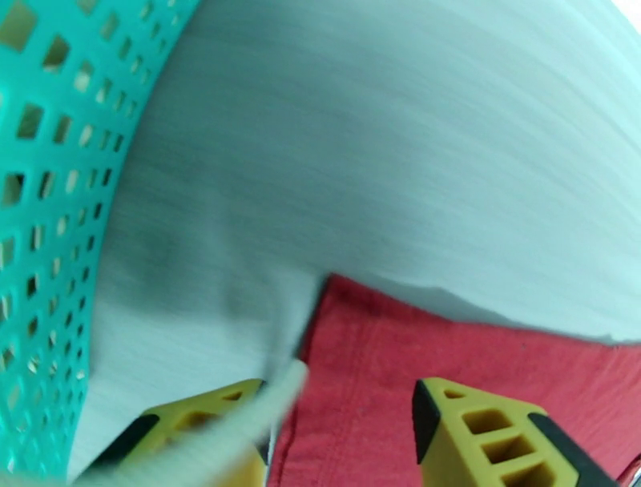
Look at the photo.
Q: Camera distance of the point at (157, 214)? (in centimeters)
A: 10.5 cm
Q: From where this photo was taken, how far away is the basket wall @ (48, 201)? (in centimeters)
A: 5.5 cm
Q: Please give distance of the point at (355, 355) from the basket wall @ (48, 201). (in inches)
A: 4.4 in
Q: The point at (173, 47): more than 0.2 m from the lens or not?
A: no
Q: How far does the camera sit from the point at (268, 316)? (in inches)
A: 4.5 in
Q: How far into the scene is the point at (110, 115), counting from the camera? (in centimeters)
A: 7.4 cm
